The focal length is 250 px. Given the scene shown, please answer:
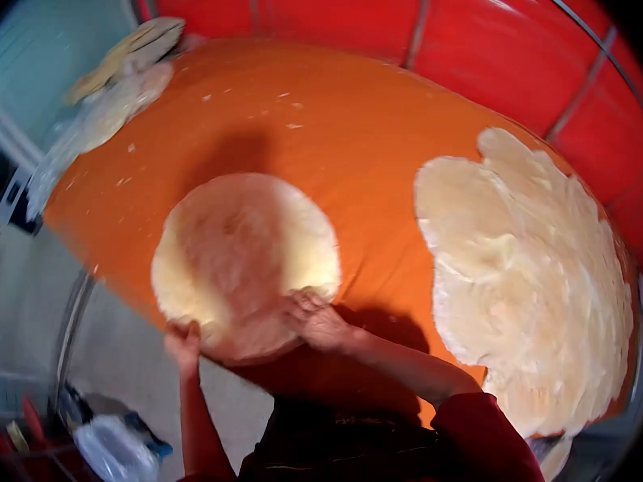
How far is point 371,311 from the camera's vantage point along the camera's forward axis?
0.474 metres

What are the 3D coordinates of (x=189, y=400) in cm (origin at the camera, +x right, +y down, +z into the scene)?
(-20.8, 25.6, 29.1)

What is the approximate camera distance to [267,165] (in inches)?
24.23

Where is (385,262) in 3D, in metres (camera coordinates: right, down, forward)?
(0.137, 0.046, 0.519)

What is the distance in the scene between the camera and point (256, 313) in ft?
1.419

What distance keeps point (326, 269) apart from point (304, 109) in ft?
1.701

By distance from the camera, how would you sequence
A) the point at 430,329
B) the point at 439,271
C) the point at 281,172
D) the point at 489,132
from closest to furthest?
the point at 430,329, the point at 439,271, the point at 281,172, the point at 489,132

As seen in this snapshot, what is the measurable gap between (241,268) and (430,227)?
1.421 feet

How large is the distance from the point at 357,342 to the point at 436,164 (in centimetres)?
53.7

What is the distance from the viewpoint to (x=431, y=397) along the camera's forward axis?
29.4 centimetres

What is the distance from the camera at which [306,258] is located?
46.9 cm

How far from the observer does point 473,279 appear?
1.670 feet

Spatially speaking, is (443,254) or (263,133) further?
(263,133)

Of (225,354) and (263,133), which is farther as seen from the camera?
(263,133)

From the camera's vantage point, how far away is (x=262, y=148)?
2.069 feet

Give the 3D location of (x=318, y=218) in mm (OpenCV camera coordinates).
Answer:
(-7, -44, 482)

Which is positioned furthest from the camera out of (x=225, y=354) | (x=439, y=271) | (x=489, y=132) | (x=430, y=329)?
(x=489, y=132)

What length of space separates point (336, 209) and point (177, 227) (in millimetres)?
359

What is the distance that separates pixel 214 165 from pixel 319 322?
475 mm

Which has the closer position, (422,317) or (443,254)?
(422,317)

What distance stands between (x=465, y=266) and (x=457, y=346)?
7.46 inches

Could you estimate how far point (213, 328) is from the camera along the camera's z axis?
1.346 ft

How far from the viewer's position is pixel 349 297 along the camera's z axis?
48.2 cm
